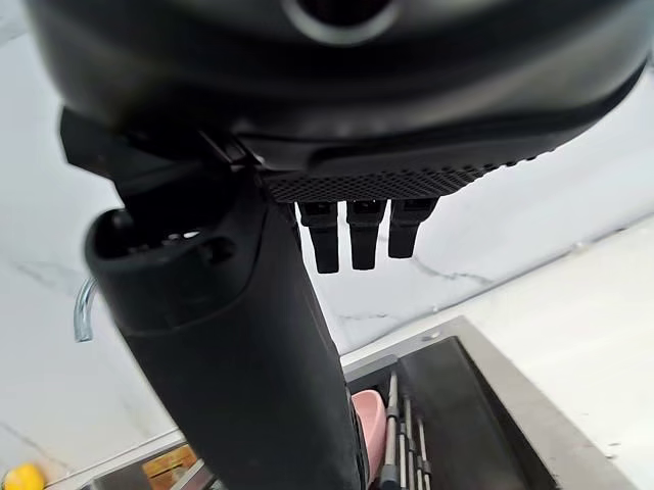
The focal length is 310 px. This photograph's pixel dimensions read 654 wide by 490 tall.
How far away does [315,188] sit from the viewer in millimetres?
72

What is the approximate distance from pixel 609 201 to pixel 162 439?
0.854 meters

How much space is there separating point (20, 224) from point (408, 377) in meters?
0.662

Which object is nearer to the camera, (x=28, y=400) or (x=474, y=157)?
(x=474, y=157)

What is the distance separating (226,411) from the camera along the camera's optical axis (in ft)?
0.207

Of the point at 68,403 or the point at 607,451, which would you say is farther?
the point at 68,403

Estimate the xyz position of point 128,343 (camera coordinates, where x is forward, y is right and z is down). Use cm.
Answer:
(5.5, -3.5, 1.5)

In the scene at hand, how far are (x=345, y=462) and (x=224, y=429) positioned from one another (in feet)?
0.161

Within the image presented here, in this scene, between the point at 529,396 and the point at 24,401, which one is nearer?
the point at 529,396

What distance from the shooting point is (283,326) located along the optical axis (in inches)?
2.54

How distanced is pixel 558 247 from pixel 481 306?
0.166m

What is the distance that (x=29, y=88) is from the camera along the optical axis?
1.548ft

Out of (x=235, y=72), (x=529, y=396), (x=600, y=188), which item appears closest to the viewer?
(x=235, y=72)

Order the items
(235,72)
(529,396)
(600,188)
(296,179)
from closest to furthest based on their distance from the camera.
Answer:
(235,72)
(296,179)
(529,396)
(600,188)

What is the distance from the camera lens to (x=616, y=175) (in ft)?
1.500

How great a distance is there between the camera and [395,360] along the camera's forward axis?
1.264 feet

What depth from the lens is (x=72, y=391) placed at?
23.21 inches

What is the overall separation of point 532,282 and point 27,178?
0.805 m

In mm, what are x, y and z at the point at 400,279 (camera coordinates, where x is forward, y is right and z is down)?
(540, 131, 39)

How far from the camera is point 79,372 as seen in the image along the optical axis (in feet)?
1.907

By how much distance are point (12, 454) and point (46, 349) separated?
11.06 inches

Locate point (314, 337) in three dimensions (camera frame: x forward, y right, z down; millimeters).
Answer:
(75, -3, 20)

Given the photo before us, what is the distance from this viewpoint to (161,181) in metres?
0.052
